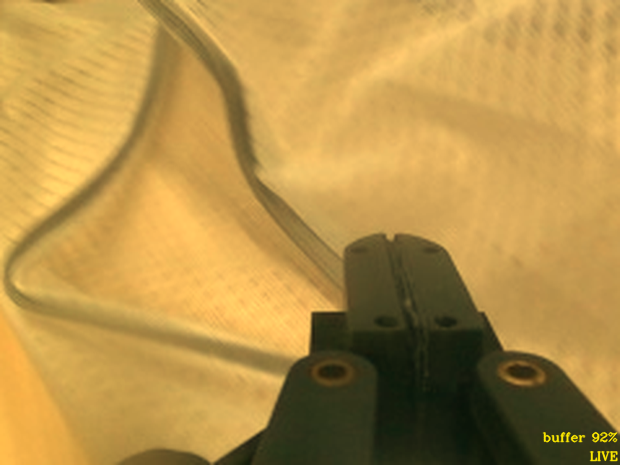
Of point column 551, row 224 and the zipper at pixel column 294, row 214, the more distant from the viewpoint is the zipper at pixel column 294, row 214.
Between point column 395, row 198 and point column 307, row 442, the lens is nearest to point column 307, row 442.
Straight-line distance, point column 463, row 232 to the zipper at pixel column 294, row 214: 0.056 m.
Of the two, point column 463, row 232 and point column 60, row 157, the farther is point column 60, row 157.
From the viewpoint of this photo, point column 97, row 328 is 0.185 m away.
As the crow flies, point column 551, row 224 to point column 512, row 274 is 0.020 m.
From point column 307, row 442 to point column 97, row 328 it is 0.144 m.
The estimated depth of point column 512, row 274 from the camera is 0.155 m.
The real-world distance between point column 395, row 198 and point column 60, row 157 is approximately 0.149 m.
